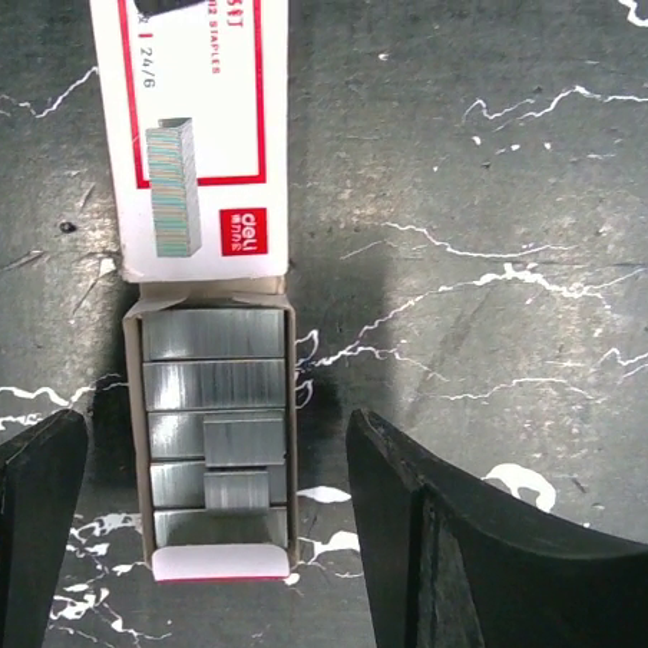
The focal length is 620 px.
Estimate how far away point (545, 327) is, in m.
0.156
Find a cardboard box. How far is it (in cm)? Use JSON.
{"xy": [187, 562], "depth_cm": 15.3}
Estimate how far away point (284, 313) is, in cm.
14.2
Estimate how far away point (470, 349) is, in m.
0.158
